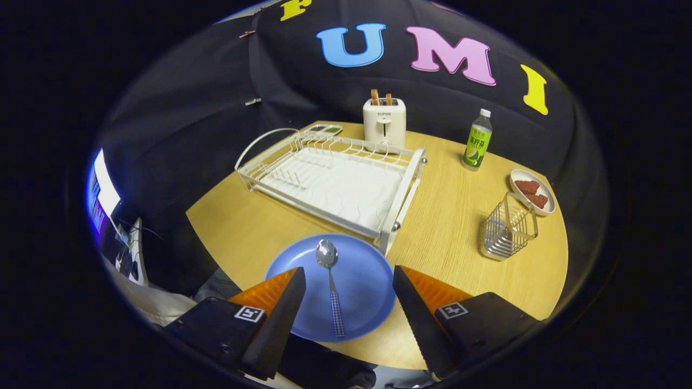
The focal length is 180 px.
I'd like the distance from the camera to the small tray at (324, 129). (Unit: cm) 65.7 cm
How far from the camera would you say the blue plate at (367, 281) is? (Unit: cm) 22.6 cm
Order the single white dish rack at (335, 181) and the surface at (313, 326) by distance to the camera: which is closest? the surface at (313, 326)
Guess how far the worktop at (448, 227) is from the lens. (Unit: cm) 30.1 cm
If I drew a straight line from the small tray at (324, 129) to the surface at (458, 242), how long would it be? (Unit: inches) 25.4 in
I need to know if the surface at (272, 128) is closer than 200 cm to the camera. yep
